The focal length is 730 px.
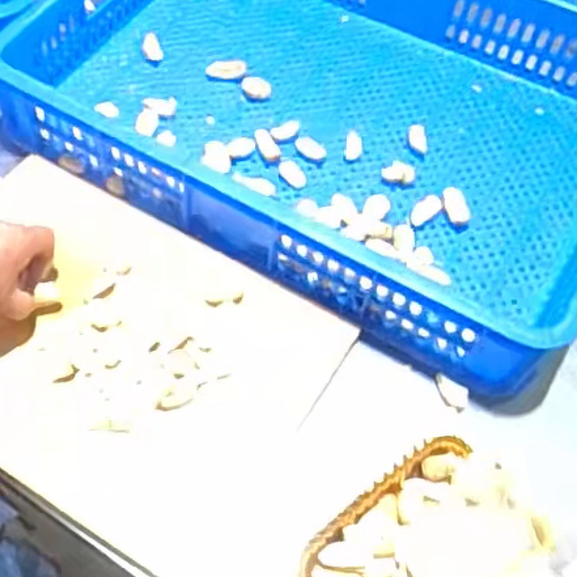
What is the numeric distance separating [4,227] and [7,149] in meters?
0.236

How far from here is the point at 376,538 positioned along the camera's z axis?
563 mm

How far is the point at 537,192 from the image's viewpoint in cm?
77.7

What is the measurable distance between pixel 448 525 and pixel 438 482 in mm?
37

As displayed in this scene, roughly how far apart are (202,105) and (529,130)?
347 mm

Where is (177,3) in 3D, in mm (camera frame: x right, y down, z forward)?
(-137, -344, 896)

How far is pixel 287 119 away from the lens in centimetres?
79.7

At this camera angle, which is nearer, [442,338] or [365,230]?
[442,338]

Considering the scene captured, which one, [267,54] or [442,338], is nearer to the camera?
[442,338]

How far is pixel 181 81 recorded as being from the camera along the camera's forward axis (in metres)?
0.825

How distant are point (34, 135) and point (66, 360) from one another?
27.5 centimetres

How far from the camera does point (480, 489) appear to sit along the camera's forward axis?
58.1 centimetres

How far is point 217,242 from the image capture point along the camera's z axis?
71.3cm

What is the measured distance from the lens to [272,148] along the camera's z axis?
77.1 centimetres

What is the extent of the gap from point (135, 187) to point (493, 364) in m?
0.375

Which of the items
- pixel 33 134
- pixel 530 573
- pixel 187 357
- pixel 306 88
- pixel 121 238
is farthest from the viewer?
pixel 306 88

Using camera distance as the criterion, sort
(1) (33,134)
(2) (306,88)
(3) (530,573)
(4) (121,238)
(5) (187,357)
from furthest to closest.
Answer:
(2) (306,88), (1) (33,134), (4) (121,238), (5) (187,357), (3) (530,573)

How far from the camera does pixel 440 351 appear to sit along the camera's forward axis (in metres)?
0.653

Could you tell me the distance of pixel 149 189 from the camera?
2.351ft

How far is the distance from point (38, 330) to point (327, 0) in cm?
54.8

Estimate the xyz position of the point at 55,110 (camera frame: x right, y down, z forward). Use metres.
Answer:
(-0.222, -0.169, 0.681)

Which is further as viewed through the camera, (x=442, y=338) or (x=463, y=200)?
(x=463, y=200)

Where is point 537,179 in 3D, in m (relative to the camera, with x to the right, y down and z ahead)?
(0.245, -0.107, 0.784)
